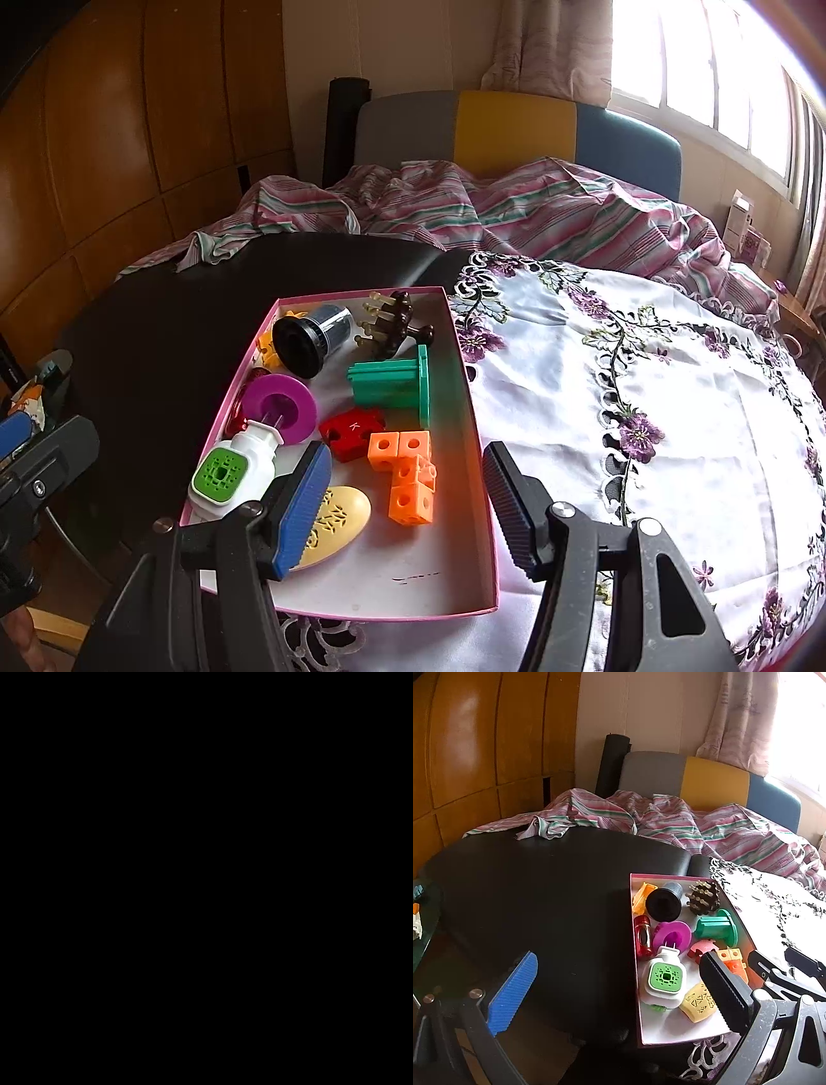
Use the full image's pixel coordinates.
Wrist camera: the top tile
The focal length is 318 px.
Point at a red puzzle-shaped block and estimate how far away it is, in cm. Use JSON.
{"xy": [351, 430], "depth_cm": 21.6}
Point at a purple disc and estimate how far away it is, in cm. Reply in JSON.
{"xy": [282, 403], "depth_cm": 21.6}
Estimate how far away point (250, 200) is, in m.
0.69
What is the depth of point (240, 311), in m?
0.39
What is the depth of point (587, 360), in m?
0.29
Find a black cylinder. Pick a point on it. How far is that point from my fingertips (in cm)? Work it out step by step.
Where the fingertips would meet: at (409, 448), depth ≈ 12.9 cm
Black cylinder: at (310, 339), depth ≈ 24.6 cm
Ahead = object depth - fingertip depth = 24.6 - 12.9 = 11.7 cm
Right of the fingertips ≈ -7.8 cm
Down from the fingertips ≈ -5.4 cm
Total distance = √(ahead² + right² + down²) = √(11.7² + (-7.8)² + (-5.4)²) = 15.1 cm
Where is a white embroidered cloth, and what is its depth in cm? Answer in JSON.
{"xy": [645, 394], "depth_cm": 25.6}
